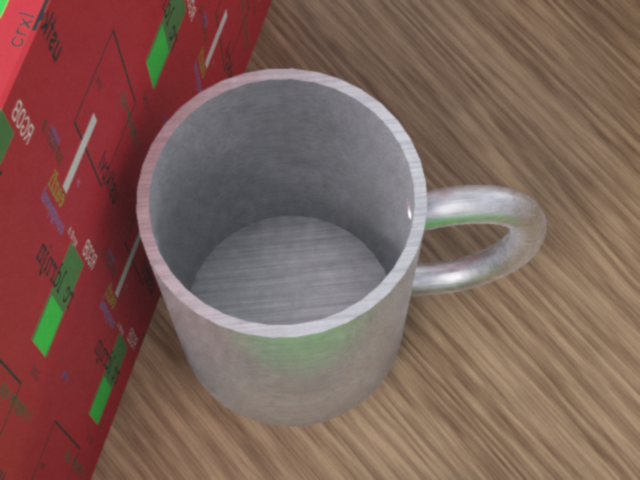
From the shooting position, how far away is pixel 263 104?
0.336 m

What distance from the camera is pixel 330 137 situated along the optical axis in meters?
0.350

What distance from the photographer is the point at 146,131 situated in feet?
1.093

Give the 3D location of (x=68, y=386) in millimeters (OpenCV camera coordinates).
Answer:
(-65, 38, 330)

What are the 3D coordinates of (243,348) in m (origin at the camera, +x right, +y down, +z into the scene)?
(-0.019, 0.027, 0.313)

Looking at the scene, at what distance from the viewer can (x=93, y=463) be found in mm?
382

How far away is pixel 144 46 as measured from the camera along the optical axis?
0.309 meters

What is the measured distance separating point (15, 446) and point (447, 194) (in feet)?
0.404

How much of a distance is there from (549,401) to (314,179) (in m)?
0.100

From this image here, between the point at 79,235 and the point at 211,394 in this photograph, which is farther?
the point at 211,394

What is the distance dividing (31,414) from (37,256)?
1.92 inches

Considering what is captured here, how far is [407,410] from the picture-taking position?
393 millimetres

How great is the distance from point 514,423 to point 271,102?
130mm

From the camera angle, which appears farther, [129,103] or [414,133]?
[414,133]

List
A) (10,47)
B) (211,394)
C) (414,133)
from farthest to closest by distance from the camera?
(414,133) > (211,394) > (10,47)

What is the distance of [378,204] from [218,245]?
0.065 metres

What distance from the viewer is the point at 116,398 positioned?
38.7cm

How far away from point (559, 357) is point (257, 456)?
0.325 feet

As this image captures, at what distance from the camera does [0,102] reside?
23.3cm

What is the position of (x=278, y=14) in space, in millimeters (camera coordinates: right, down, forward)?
(-14, -78, 442)

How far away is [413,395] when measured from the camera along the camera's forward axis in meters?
0.394

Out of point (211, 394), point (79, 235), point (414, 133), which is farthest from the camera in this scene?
point (414, 133)
